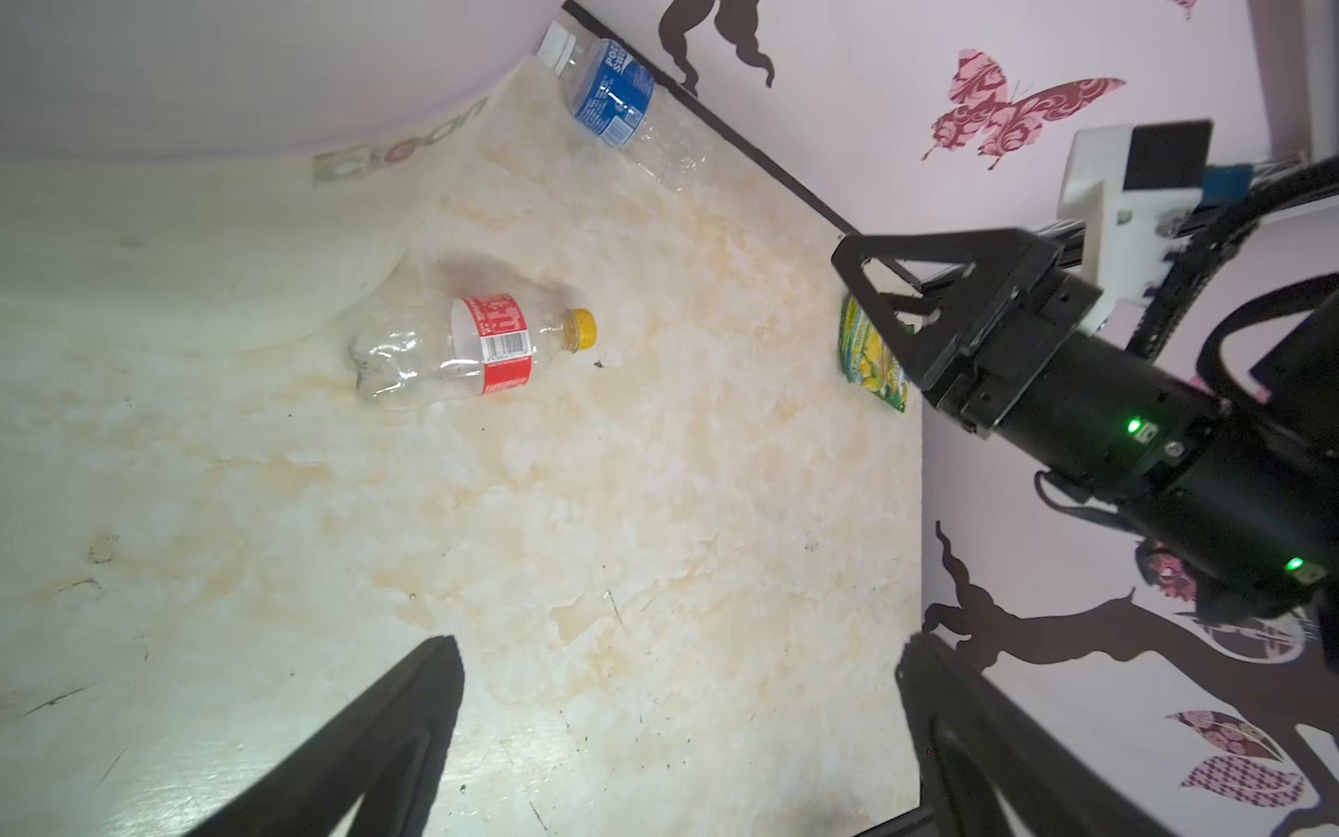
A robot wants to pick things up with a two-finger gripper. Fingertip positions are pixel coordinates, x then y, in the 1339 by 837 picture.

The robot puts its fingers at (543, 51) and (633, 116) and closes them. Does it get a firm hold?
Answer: No

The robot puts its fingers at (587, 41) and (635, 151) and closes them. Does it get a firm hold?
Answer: Yes

